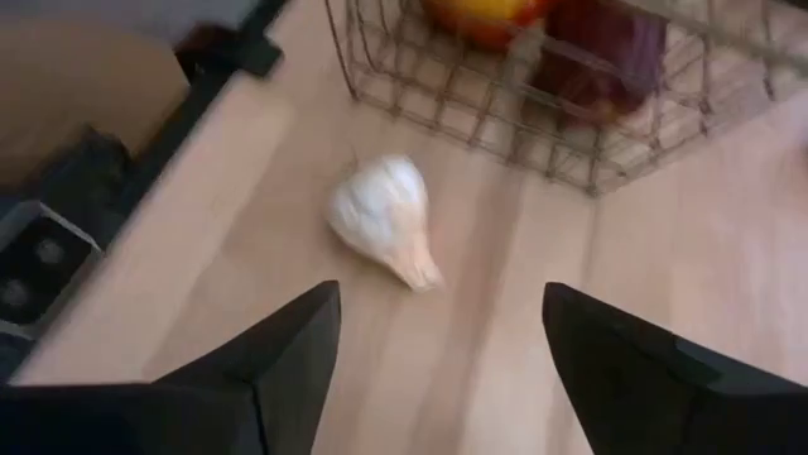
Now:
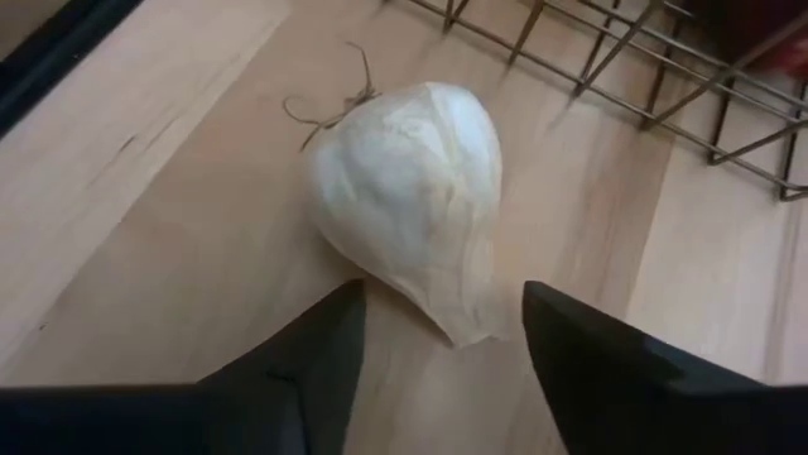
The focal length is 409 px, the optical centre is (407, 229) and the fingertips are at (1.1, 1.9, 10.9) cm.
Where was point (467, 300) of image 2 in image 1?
[417, 263]
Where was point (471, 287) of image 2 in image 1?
[418, 256]
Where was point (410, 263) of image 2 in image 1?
[387, 245]
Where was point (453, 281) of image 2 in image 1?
[409, 253]
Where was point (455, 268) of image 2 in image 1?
[409, 247]
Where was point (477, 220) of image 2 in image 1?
[416, 223]
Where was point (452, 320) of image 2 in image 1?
[410, 274]
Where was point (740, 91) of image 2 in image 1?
[560, 139]
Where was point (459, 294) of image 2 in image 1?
[412, 260]
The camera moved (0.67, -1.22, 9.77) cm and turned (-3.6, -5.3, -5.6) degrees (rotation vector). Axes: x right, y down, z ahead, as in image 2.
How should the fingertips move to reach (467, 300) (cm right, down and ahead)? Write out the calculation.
In image 1: (417, 263)
Lens distortion: small
With the camera's turn undone = (417, 263) rotated by (3.6, 5.3, 5.6) degrees = (453, 240)
Parallax in y = 240 - 300 = -60 px
Pixels from centre = 240 - 229 = 11 px
Depth = (focal length * move down - pixels from centre * move ahead) / parallax = (409 * (-1.22) - 11 * 9.77) / (-60) = (-498.98 - 107.47) / (-60) = -606.45 / (-60) = 10.1 cm
Right of the camera = (x - centre x) * depth / focal length = (467 - 407) * 10.1 / 409 = 1.5 cm
Down from the camera = (y - centre y) * depth / focal length = (300 - 229) * 10.1 / 409 = 1.8 cm
From the fingertips = (right, down, depth) - fingertips = (1.5, 1.8, 10.1) - (1.1, 1.9, 10.9) = (0.4, -0.1, -0.8) cm
Between the fingers? yes
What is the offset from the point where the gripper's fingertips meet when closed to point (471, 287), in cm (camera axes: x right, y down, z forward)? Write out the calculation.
In image 1: (418, 256)
Lens distortion: small
With the camera's turn undone = (418, 256) rotated by (3.6, 5.3, 5.6) degrees = (454, 233)
Parallax in y = 233 - 287 = -54 px
Pixels from centre = 233 - 229 = 4 px
Depth = (focal length * move down - pixels from centre * move ahead) / parallax = (409 * (-1.22) - 4 * 9.77) / (-54) = (-498.98 - 39.08) / (-54) = -538.06 / (-54) = 10.0 cm
Right of the camera = (x - centre x) * depth / focal length = (471 - 407) * 10.0 / 409 = 1.6 cm
Down from the camera = (y - centre y) * depth / focal length = (287 - 229) * 10.0 / 409 = 1.4 cm
From the fingertips = (right, down, depth) - fingertips = (1.6, 1.4, 10.0) - (1.1, 1.9, 10.9) = (0.5, -0.5, -0.9) cm
Between the fingers? yes
